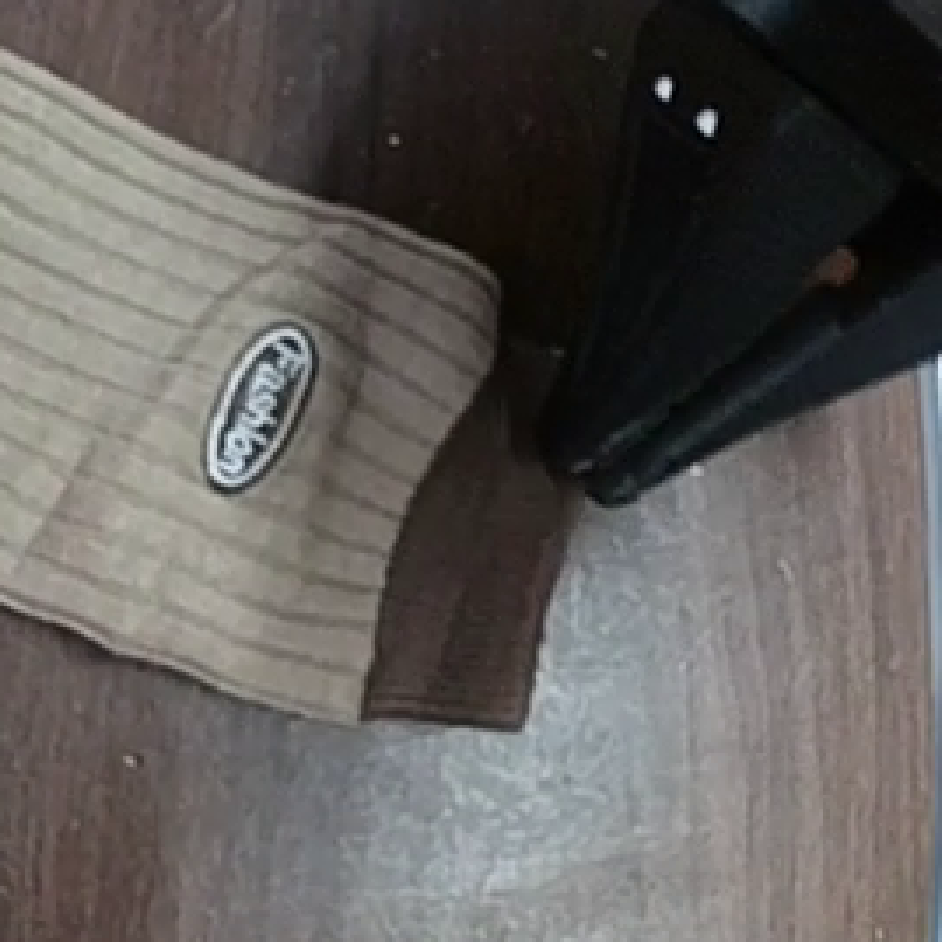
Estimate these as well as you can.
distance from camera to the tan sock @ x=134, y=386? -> about 7 in
